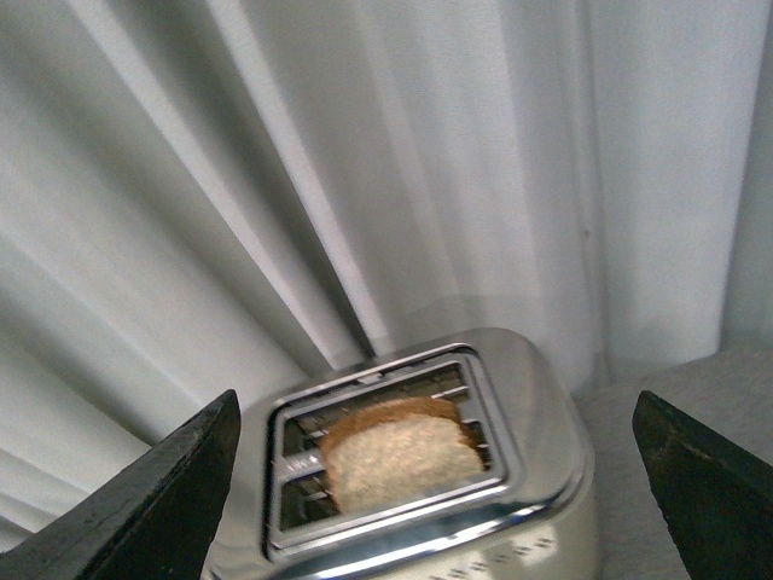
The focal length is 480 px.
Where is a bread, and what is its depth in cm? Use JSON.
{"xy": [393, 464], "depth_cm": 29.5}
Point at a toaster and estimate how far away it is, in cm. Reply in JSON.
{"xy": [533, 423], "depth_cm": 29.5}
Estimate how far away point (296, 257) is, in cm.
39.0
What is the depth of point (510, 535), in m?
0.262
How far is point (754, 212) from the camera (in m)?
0.433
